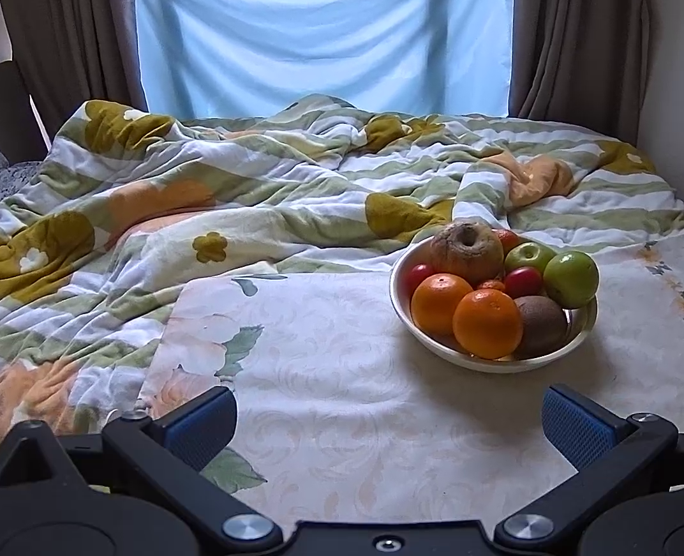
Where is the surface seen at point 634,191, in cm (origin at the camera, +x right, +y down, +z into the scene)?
(68.3, -20.7, 95.7)

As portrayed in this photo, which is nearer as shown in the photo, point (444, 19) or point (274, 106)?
point (444, 19)

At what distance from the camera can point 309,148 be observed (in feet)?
3.797

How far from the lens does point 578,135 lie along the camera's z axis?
122.0 cm

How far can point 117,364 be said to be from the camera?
675 mm

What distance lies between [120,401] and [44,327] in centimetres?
27.8

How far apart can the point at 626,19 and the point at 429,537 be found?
1651 millimetres

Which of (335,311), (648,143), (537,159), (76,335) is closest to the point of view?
(335,311)

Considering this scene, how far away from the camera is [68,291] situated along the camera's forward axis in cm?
84.9

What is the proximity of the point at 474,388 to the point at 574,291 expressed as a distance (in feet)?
0.419

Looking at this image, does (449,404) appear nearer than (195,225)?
Yes

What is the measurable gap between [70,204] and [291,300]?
0.750 meters

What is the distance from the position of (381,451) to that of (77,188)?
3.361 ft

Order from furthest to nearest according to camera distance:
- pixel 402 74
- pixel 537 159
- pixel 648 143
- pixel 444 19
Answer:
pixel 402 74, pixel 444 19, pixel 648 143, pixel 537 159

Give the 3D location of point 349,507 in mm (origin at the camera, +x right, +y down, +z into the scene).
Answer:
(3, 162, 310)

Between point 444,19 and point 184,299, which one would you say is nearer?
point 184,299

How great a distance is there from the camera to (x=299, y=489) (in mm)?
323

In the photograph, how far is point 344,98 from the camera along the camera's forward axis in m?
1.587

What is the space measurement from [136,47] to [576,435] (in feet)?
5.439

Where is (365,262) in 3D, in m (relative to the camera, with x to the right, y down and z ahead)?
(0.042, -0.027, 0.840)

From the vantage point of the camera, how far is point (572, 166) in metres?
1.034

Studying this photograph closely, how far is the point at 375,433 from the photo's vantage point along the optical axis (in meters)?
0.358

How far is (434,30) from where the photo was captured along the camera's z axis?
1.444 meters
